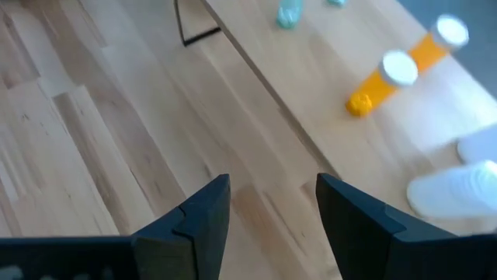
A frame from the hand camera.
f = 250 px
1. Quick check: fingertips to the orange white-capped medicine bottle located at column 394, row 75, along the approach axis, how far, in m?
0.086 metres
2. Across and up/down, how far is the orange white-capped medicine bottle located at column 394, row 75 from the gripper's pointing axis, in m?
right by 0.089 metres, up by 0.037 metres
